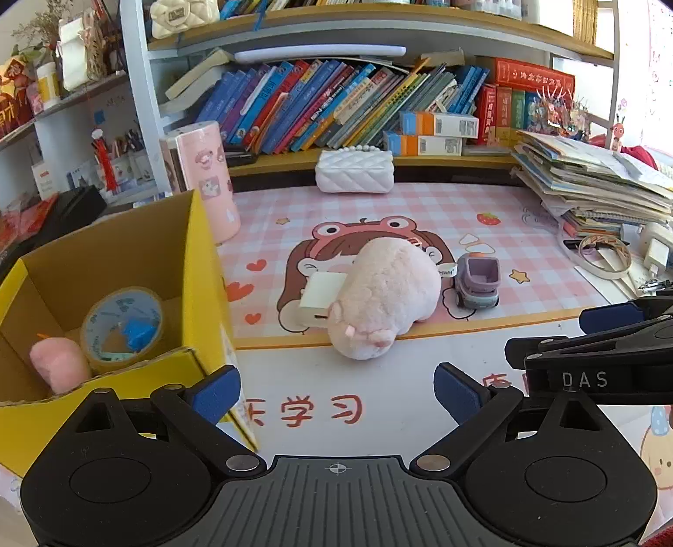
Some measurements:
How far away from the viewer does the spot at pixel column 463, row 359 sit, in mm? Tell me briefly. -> The estimated depth of the spot at pixel column 463, row 359 from the camera is 249mm.
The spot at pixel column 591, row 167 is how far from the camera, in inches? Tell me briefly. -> Along the camera's viewing axis, the spot at pixel column 591, row 167 is 12.9in out.
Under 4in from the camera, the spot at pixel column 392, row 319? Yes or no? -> No.
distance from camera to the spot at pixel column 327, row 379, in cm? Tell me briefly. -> In this image, the depth of the spot at pixel column 327, row 379 is roughly 24.6cm.
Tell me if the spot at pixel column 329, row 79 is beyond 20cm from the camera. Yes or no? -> Yes.
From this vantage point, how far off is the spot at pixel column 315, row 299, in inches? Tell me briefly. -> The spot at pixel column 315, row 299 is at a depth of 11.2in.
